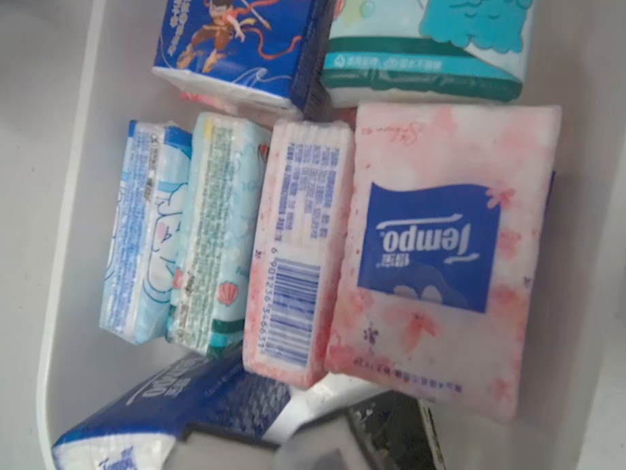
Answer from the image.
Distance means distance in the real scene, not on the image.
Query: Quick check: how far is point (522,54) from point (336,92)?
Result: 47 mm
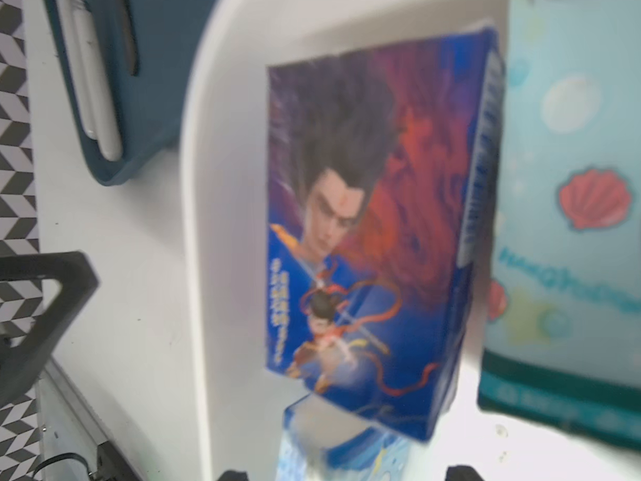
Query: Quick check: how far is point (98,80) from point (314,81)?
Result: 212 mm
